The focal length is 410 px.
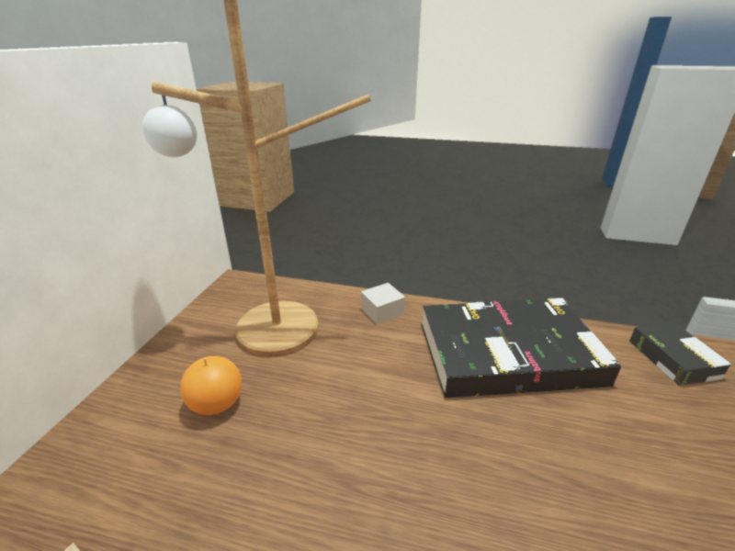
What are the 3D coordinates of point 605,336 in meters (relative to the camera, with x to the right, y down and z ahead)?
(0.350, 0.090, 0.605)

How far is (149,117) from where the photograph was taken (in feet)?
1.459

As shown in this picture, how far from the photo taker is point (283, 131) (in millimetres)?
469

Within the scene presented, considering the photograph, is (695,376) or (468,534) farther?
(695,376)

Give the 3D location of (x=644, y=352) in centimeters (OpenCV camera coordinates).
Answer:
(38.3, 10.6, 56.9)

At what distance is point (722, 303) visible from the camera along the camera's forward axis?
117.2 centimetres

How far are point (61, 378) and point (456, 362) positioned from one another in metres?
0.462

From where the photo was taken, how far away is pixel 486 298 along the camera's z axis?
71.44 inches

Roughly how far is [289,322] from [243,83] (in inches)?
12.82

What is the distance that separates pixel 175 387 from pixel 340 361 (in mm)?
211

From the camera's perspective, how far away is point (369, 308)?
637 millimetres

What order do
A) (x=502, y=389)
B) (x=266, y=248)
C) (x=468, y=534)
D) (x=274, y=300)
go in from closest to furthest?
(x=468, y=534) < (x=502, y=389) < (x=266, y=248) < (x=274, y=300)

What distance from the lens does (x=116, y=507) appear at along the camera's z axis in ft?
1.281

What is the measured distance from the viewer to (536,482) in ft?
1.348

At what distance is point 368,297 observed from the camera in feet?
2.085

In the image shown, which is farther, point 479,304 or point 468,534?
point 479,304

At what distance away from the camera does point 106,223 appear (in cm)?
50.3

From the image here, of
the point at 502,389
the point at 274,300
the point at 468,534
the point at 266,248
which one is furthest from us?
the point at 274,300

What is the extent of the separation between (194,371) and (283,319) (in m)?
0.178

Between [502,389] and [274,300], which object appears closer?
[502,389]

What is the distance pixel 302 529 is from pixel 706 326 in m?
1.348

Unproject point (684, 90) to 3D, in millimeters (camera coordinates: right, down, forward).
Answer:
(1465, -857, 1907)

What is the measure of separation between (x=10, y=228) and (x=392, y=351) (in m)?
0.448
